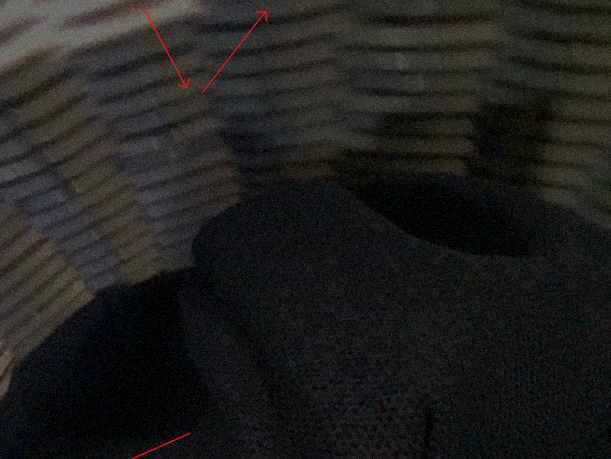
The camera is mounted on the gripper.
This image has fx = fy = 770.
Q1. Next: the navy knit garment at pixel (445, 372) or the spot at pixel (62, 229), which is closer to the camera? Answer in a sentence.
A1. Between the navy knit garment at pixel (445, 372) and the spot at pixel (62, 229), the one that comes first in depth is the navy knit garment at pixel (445, 372).

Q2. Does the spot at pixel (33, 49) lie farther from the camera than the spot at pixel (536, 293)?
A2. Yep

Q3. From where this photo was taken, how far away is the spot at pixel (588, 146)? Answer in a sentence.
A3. By my estimate, the spot at pixel (588, 146) is 198 millimetres from the camera.

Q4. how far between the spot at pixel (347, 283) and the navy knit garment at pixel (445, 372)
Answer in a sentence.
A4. As the crow flies, the spot at pixel (347, 283) to the navy knit garment at pixel (445, 372) is 18 millimetres.

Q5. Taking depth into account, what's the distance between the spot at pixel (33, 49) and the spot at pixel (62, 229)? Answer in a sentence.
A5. The straight-line distance between the spot at pixel (33, 49) and the spot at pixel (62, 229) is 60 millimetres.

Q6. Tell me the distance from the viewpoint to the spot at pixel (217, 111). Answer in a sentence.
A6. The camera is separated from the spot at pixel (217, 111) by 185 millimetres.

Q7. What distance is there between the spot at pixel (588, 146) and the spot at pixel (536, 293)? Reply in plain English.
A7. Straight-line distance, the spot at pixel (588, 146) to the spot at pixel (536, 293): 112 millimetres.

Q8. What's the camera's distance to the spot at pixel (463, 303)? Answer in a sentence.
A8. The camera's distance to the spot at pixel (463, 303) comes out to 93 millimetres.

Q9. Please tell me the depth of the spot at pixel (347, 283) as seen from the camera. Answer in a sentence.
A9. The camera depth at the spot at pixel (347, 283) is 97 millimetres.

